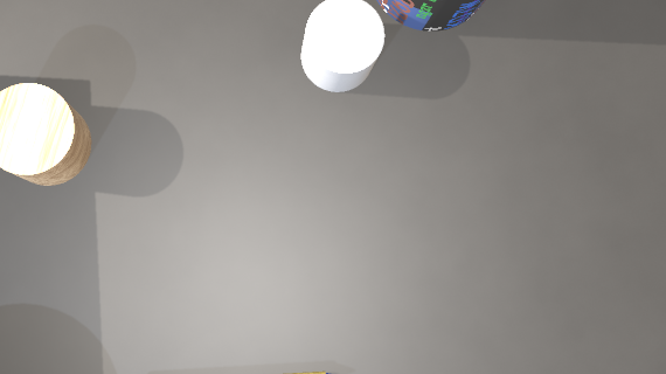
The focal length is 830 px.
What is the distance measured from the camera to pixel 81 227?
485mm

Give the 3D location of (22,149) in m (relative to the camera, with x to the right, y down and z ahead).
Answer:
(-0.167, -0.021, 0.440)

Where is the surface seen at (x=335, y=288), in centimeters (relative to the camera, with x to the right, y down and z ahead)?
(0.2, 6.0, 49.5)

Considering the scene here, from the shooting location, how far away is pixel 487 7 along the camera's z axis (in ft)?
1.718

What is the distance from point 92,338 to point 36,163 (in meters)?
0.110

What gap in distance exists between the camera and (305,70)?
50.3 centimetres

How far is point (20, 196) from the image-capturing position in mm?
484

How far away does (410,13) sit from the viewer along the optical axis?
489 mm

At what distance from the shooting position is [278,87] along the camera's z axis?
506mm

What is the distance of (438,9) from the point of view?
0.473 meters

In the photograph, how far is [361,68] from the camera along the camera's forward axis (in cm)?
46.4

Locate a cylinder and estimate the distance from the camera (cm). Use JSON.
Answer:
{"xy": [341, 43], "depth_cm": 46.5}
